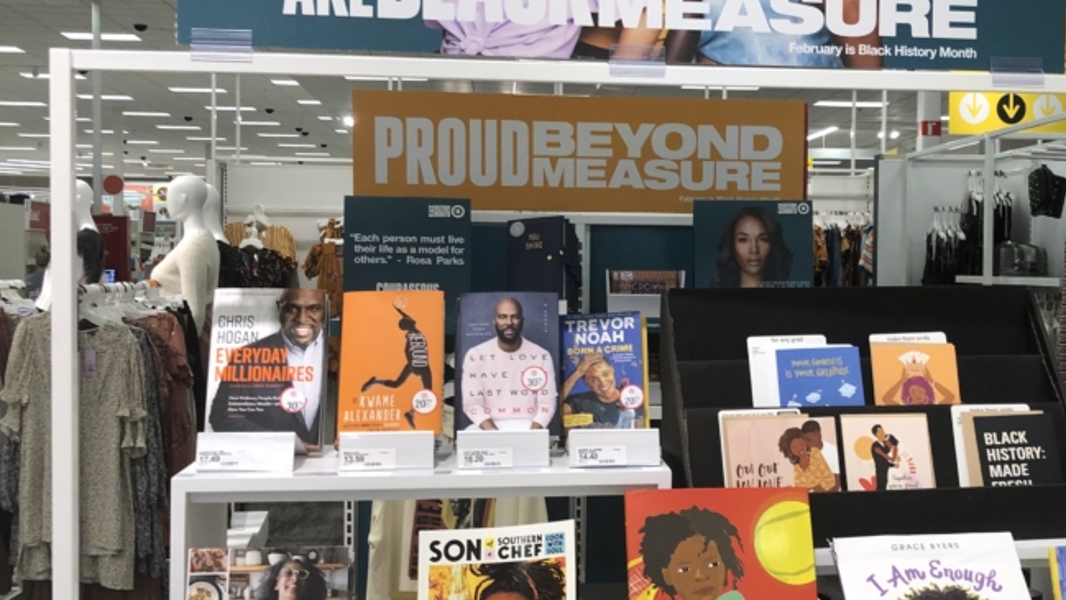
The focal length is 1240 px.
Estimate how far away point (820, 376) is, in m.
2.12
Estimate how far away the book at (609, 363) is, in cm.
203.7
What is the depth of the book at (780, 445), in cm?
199.0
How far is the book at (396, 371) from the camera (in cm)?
195.6
